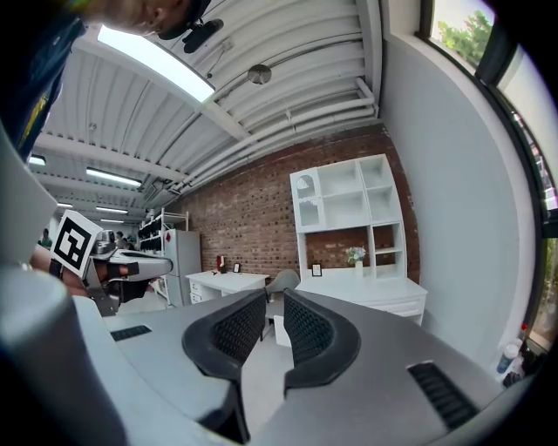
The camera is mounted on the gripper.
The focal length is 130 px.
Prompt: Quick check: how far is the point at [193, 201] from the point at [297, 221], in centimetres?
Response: About 255.9 centimetres

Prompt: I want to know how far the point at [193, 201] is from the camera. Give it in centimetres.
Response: About 271.0 centimetres

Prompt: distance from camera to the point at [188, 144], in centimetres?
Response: About 177.6 centimetres

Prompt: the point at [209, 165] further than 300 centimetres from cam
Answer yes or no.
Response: No

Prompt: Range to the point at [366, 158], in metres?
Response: About 1.051 metres

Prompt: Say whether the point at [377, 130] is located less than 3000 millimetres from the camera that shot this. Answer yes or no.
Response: Yes

